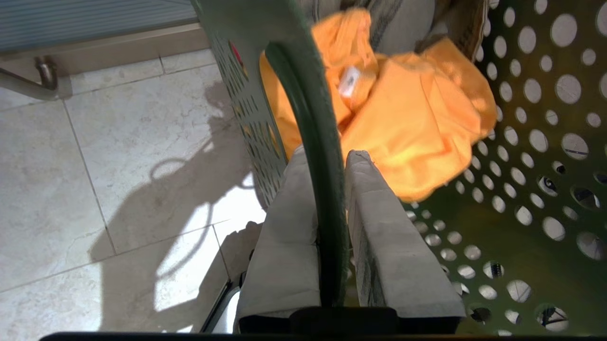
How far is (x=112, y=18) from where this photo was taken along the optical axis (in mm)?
432

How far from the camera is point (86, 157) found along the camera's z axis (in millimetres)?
667

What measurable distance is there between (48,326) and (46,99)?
0.482 meters

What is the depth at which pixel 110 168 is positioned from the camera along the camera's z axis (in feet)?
2.219

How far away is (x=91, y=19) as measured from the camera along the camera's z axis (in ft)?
1.376

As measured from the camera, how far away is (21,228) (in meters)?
0.644

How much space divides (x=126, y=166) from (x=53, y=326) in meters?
0.370

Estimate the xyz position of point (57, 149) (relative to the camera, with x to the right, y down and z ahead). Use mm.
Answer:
(-524, -52, 657)

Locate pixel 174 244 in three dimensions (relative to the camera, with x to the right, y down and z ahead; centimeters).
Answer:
(-28.8, 15.8, 69.4)

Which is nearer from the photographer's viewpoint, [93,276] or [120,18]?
[120,18]

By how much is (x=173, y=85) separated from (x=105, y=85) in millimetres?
138

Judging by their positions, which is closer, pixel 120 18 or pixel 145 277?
pixel 120 18

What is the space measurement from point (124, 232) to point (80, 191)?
12.6 cm

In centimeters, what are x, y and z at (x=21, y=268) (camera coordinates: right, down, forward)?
(-58.9, 19.9, 64.4)

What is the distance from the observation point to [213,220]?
71.3 cm

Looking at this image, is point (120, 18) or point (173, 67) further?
point (173, 67)

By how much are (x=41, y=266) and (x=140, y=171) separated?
0.924ft

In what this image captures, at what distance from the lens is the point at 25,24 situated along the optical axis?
423 millimetres

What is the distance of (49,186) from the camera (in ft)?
2.143

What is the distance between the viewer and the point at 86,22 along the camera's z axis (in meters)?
0.425

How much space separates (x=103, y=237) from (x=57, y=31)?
1.387 ft
